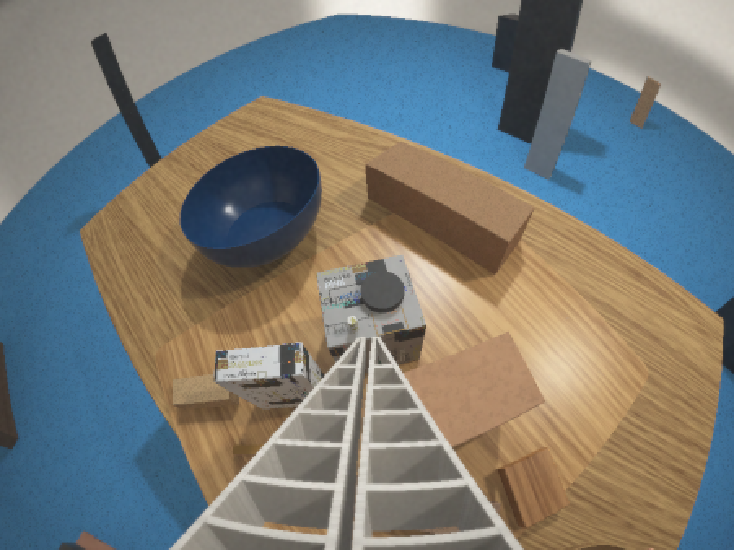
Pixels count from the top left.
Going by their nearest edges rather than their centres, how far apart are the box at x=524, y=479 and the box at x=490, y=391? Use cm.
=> 3.6 centimeters
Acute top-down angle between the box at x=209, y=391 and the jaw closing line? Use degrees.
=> 12 deg
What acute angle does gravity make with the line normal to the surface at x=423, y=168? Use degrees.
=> 0 deg
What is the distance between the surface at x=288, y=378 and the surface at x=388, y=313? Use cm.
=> 8.4 centimeters
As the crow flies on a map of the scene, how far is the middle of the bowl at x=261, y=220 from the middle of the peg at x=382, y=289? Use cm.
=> 20.2 centimeters
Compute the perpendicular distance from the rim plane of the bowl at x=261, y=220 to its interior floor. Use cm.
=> 6.7 centimeters
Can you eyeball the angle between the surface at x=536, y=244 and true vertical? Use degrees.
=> 89 deg
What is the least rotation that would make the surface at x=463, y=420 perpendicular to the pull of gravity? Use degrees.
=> 0 deg
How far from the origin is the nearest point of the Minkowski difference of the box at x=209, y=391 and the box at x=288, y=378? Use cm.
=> 2.5 centimeters
